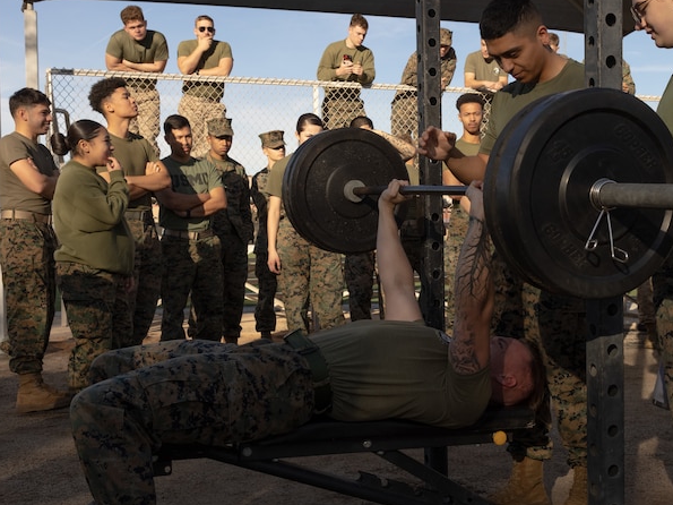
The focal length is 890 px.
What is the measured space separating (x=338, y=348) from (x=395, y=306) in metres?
0.51

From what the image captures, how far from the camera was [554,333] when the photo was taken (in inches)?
123

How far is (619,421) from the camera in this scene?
247 cm

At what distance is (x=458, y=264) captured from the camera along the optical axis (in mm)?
2778

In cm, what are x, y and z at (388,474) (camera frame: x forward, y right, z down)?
(412, 24, 103)

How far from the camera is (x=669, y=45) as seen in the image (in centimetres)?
267

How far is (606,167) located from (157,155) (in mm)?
4964

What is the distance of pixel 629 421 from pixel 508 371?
97.9 inches

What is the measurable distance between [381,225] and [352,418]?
2.85ft

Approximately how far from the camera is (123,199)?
5365 mm

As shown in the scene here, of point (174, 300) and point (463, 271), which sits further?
point (174, 300)

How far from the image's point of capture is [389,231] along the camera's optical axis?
3275mm

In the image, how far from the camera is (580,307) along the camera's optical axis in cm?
310

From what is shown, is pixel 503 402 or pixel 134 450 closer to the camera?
pixel 134 450

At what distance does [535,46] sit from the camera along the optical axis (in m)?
3.21

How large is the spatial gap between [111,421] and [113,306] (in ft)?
10.8

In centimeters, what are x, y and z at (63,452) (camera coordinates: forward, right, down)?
(470, -137, 102)

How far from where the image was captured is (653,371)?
6.62 metres

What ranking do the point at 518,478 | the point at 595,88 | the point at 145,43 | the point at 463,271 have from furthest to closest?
the point at 145,43 → the point at 518,478 → the point at 463,271 → the point at 595,88

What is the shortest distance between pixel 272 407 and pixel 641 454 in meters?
2.44

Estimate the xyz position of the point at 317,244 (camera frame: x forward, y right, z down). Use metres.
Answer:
(3.87, -0.08, -0.04)

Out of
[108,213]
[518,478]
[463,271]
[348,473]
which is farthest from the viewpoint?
[108,213]

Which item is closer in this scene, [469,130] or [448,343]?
[448,343]
